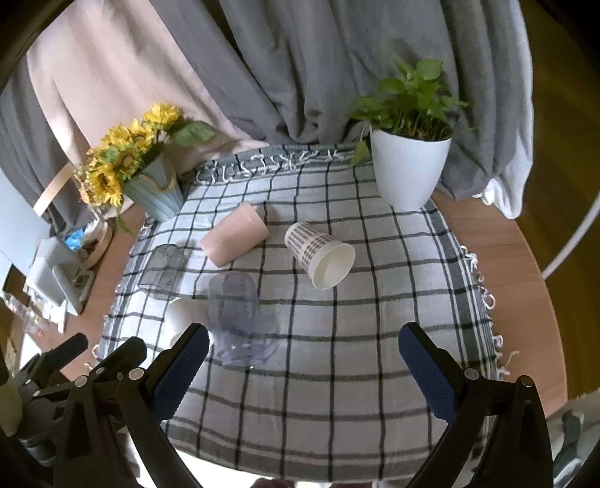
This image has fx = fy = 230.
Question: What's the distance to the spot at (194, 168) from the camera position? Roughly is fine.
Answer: ~0.55 m.

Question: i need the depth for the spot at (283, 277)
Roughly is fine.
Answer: ~0.36 m.

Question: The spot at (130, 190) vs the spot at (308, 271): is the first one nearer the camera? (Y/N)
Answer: N.

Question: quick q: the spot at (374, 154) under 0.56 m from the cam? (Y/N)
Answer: Y.

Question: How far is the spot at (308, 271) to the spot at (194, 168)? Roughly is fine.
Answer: ~0.47 m.

